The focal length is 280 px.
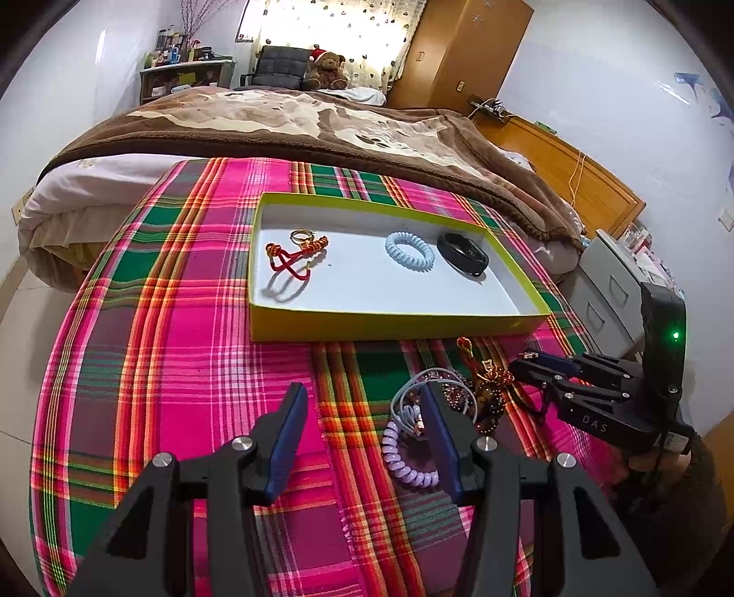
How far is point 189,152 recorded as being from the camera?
405 millimetres

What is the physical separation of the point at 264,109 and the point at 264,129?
32.3 centimetres

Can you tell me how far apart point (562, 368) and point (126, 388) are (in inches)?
12.95

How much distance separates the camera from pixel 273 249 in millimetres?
188

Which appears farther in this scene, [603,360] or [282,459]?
[603,360]

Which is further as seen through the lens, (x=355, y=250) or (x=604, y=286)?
(x=604, y=286)

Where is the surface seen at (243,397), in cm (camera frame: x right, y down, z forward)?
(-6.8, 4.6, 14.7)

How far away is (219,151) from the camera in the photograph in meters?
0.425

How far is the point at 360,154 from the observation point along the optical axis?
517mm

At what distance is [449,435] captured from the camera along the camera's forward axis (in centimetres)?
8.2

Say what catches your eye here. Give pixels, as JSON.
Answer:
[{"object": "lilac spiral hair tie", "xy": [408, 464]}]

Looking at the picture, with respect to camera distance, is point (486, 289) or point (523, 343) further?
point (486, 289)

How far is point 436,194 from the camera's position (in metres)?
0.441

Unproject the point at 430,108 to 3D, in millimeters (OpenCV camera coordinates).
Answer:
(478, -1468, 1562)

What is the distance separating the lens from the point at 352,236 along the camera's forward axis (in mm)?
277

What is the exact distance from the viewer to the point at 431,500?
0.136 m

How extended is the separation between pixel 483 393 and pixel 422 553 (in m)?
0.111

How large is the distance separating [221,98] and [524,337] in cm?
142.1
